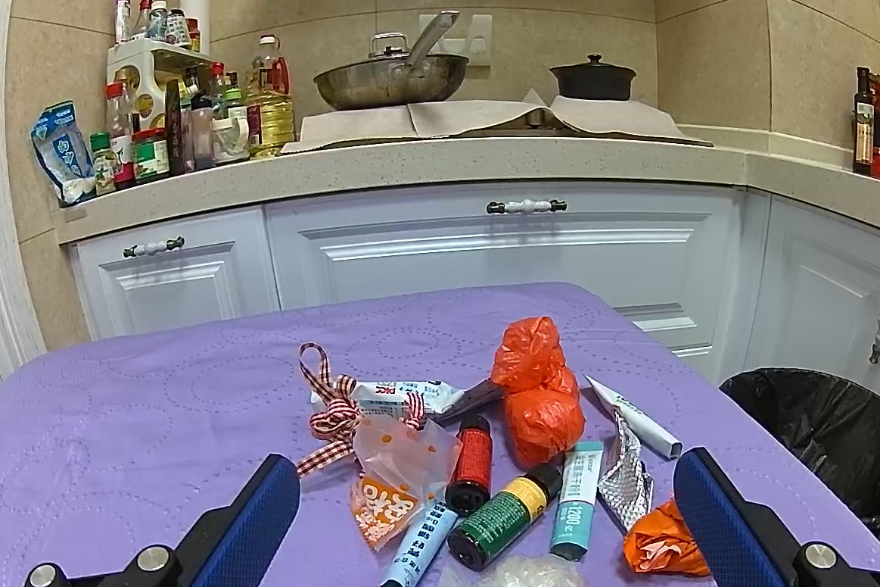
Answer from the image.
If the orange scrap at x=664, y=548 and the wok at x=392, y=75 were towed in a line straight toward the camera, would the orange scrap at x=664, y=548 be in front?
yes

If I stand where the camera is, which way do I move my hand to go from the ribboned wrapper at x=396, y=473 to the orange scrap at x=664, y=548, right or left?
right

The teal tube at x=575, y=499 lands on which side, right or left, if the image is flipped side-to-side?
left

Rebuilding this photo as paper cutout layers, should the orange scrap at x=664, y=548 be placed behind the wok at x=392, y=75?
no

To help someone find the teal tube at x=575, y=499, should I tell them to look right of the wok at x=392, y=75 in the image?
yes

